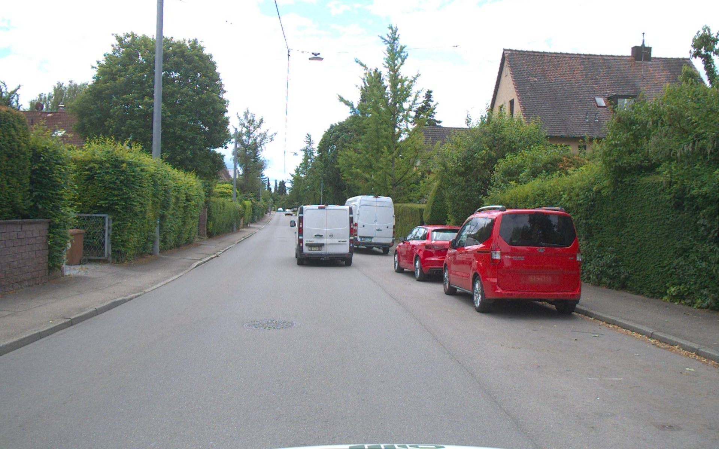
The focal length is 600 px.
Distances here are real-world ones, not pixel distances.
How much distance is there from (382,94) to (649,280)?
37.5 meters

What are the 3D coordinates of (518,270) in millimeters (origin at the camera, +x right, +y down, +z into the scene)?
(2467, 763, 9746)

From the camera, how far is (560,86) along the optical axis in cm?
3547

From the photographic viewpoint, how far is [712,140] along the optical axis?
9.59m

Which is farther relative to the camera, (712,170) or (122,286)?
(122,286)

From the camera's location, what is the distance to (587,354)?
275 inches

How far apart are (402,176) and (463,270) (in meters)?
35.7

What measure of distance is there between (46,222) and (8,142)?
169 cm

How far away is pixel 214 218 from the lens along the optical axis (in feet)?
124

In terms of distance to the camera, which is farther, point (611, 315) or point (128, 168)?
point (128, 168)

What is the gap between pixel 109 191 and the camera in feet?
55.1

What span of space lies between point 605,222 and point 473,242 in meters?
3.95

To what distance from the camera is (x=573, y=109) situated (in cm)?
3426

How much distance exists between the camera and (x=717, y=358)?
22.6ft

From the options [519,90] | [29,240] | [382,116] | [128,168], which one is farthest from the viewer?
[382,116]

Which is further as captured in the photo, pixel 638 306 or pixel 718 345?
pixel 638 306

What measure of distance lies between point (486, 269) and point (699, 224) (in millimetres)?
3553

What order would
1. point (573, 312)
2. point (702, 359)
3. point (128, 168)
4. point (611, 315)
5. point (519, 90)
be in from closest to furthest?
point (702, 359), point (611, 315), point (573, 312), point (128, 168), point (519, 90)

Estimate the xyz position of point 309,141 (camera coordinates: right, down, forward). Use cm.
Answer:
(-725, -983, 7849)

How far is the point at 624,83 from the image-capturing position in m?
36.2

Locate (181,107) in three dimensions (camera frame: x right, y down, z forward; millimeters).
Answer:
(-12161, -7170, 40010)

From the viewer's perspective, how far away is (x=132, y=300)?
37.3 ft

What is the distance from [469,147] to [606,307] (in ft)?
50.7
